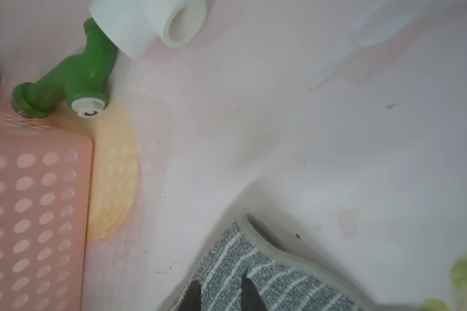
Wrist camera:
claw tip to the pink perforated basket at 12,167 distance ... 15 centimeters
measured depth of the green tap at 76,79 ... 15 centimeters
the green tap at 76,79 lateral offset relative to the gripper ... 11 centimeters to the left
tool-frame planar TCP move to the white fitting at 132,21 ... 5 centimeters to the left, 11 centimeters up
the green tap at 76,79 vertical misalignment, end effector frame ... 8 centimeters up
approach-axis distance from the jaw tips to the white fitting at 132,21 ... 9 centimeters
